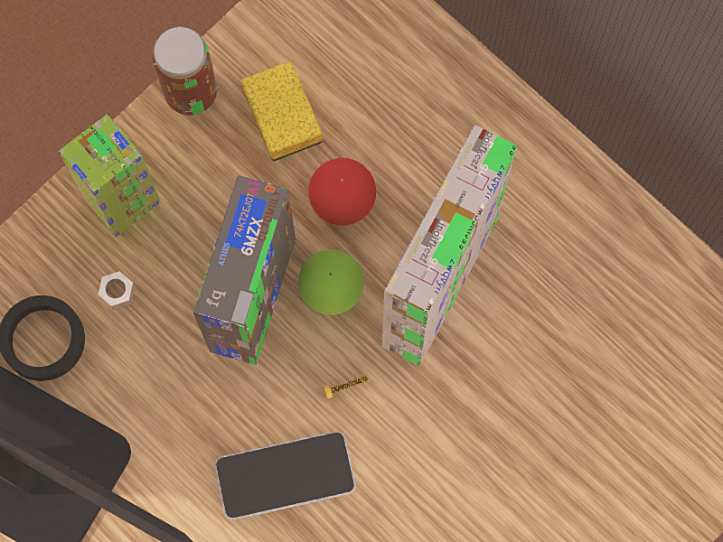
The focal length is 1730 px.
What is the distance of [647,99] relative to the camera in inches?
86.76

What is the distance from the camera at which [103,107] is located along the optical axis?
294.6 cm

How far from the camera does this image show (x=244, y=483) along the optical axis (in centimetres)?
206.0

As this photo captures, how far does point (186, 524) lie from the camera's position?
2.057 meters

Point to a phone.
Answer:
[285,475]

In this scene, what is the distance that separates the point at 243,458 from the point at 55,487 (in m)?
0.226

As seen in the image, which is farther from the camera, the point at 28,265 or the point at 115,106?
the point at 115,106

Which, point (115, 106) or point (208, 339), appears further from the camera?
point (115, 106)

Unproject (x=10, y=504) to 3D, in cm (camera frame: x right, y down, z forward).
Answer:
(-41.7, 27.7, 205.3)

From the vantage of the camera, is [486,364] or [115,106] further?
[115,106]

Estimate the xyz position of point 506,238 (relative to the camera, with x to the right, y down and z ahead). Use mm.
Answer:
(180, -41, 2144)

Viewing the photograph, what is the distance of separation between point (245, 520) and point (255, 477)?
53 mm

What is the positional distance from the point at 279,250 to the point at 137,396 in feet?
0.852

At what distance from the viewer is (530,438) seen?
6.828 ft

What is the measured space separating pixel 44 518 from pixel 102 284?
0.950 ft

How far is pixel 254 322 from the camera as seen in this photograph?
197.4 cm

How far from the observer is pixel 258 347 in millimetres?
2071

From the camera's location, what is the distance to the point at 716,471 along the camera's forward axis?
207.1 cm
